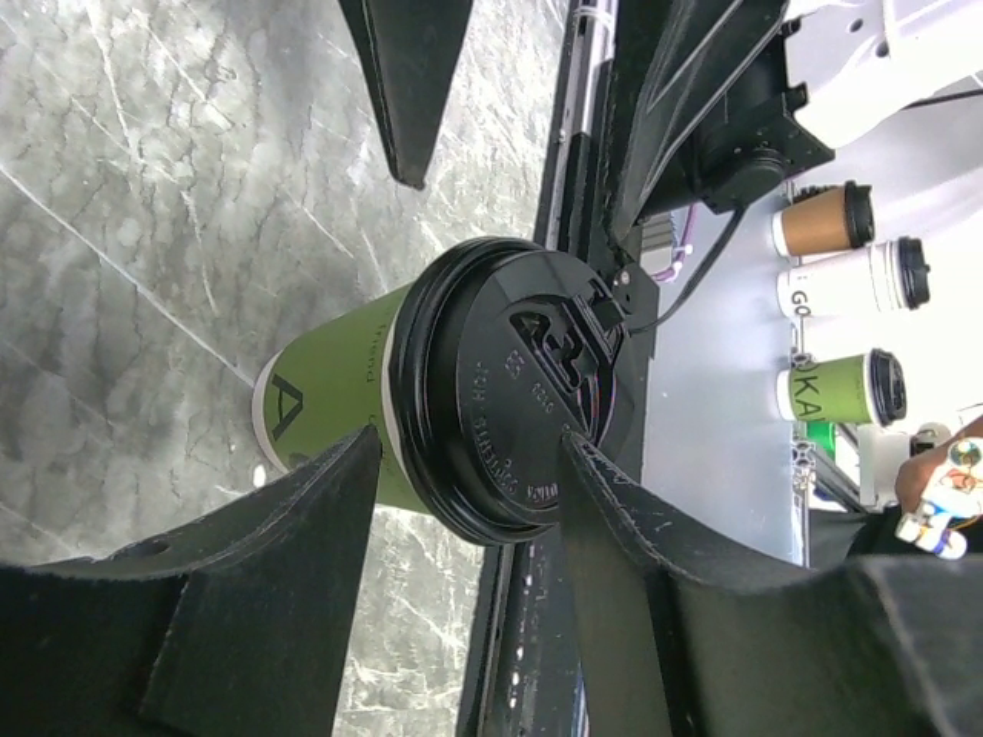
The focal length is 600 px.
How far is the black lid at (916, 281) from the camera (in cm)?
69.9
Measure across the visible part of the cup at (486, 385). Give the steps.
Real span ≈ 10.8 cm
Edges: (324, 324), (624, 437)
Apparent span = sqrt((624 - 324)^2 + (437 - 324)^2) = 321 px
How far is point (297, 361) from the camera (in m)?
0.206
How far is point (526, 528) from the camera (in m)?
0.166
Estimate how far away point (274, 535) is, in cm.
8.3
